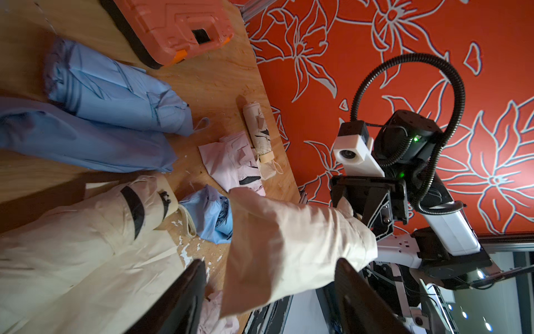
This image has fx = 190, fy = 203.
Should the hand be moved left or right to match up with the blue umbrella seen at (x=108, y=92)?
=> left
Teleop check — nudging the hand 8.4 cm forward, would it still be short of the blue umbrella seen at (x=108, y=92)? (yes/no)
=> yes
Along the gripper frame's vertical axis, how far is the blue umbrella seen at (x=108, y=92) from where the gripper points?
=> 6.0 cm up
